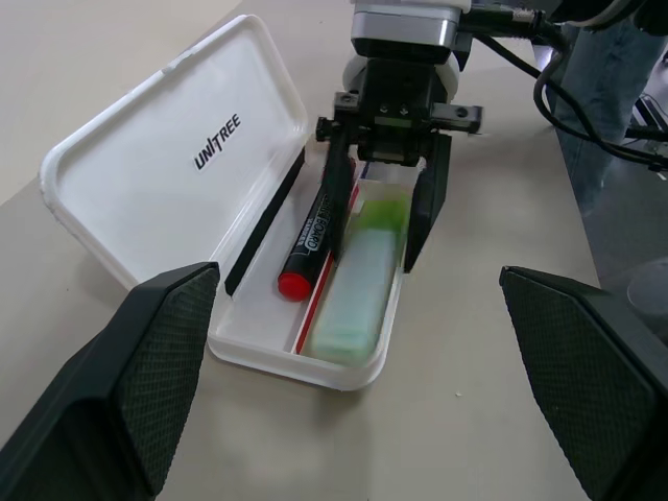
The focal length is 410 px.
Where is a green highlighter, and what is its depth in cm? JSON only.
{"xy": [344, 336], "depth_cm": 18.7}
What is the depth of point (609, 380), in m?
0.064
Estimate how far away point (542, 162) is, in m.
0.293
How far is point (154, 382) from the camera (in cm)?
6.7
